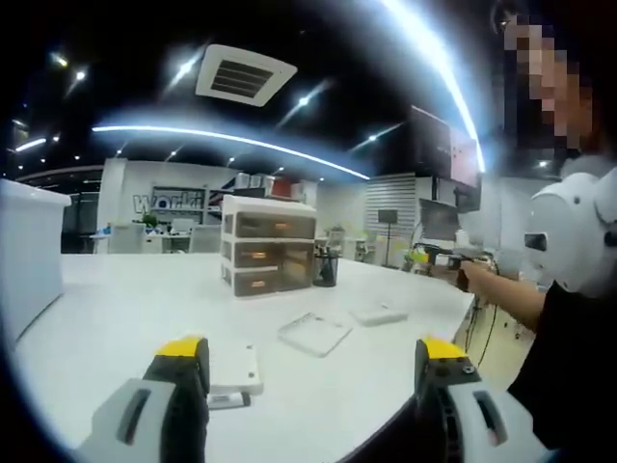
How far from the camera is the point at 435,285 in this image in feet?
2.313

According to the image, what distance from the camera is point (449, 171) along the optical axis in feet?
2.829

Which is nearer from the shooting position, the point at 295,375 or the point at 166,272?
the point at 295,375

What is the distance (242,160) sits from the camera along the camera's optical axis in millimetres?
4740

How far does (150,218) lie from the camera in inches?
93.58

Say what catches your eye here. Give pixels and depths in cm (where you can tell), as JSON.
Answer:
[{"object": "holder", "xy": [328, 268], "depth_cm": 63.8}, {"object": "person", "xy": [571, 352]}, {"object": "tall white box", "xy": [29, 251]}]

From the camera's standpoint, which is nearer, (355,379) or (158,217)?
(355,379)

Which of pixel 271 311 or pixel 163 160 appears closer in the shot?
pixel 271 311

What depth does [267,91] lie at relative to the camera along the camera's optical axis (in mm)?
1794

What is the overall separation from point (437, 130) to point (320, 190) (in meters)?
5.606

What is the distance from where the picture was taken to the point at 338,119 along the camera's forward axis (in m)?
2.795

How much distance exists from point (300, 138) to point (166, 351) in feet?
13.371

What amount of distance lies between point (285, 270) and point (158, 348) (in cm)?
37.0

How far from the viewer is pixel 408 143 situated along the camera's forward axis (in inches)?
126.83

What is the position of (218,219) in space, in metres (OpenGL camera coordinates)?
(-2.401, 0.657, -4.785)

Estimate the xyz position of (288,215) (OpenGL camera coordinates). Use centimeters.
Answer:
(-6.0, 7.5, -51.2)

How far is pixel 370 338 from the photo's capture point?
31.9 centimetres

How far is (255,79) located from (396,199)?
4201 millimetres
